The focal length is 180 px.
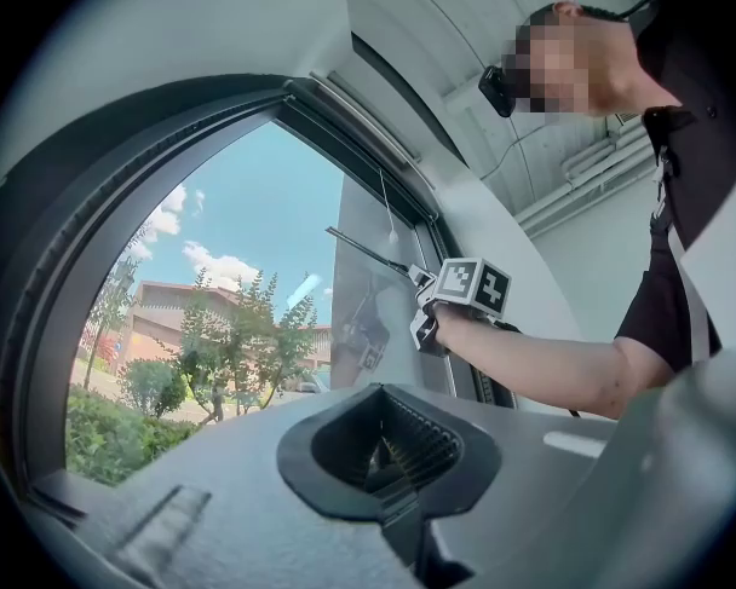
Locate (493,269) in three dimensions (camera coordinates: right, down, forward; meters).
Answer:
(0.164, -0.034, 0.209)

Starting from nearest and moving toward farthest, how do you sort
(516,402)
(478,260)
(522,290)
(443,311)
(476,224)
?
(478,260)
(443,311)
(516,402)
(522,290)
(476,224)

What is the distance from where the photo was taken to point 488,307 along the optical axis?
20.7 centimetres

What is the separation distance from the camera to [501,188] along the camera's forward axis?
143.3 centimetres

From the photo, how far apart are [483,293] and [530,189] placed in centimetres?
234.6

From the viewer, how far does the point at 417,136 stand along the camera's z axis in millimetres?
937

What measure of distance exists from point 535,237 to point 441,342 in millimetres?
2311

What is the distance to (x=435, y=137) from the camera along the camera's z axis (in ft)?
3.113

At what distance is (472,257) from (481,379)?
414 millimetres

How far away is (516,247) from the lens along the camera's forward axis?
1.543 feet

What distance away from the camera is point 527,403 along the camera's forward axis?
328 mm

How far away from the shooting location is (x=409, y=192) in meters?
0.588

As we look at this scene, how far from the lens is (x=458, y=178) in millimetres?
741

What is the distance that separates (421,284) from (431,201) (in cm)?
68.2

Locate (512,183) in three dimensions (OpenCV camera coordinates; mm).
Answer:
(1470, -1161, 1389)

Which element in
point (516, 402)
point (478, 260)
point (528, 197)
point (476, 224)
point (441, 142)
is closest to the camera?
point (478, 260)

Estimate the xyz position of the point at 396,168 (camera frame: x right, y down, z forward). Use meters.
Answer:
(0.090, -0.421, 0.535)

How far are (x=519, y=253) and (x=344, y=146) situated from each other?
24.36 inches

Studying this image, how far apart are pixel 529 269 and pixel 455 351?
41.8 cm

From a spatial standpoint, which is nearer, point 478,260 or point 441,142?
point 478,260

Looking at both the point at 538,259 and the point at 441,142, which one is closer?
the point at 538,259

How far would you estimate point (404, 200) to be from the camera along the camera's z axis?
1.997 ft

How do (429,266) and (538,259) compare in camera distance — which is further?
(429,266)
